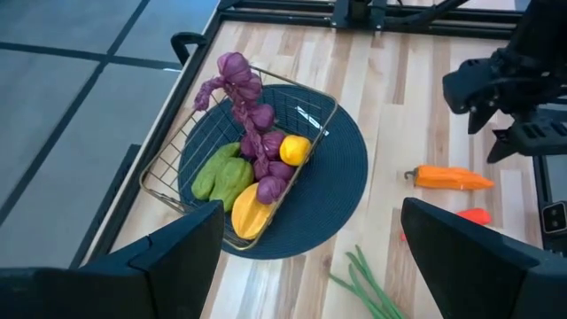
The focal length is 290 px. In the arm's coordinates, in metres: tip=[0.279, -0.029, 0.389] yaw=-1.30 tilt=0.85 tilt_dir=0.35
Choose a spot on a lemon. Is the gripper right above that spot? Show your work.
Lemon: pixel (294, 148)
Where the gripper would land: (315, 292)
Gap right in the image ≈ -0.026 m
Gap up in the image ≈ 0.225 m
Image right, in the arm's axes = (cos(yaw), sin(yaw)) = (cos(-1.30), sin(-1.30)) = (0.267, -0.964)
Image up, in the arm's axes = (-sin(yaw), cos(yaw)) = (0.964, 0.267)
Move = gap right × image right + gap up × image up = -0.026 × (0.267, -0.964) + 0.225 × (0.964, 0.267) = (0.210, 0.085) m
New position = tip + move = (0.279, -0.029) + (0.210, 0.085) = (0.489, 0.056) m
Length of the move = √(0.210² + 0.085²) = 0.227 m
Lined up (within 0.02 m)? 0.227 ≥ 0.02, so no
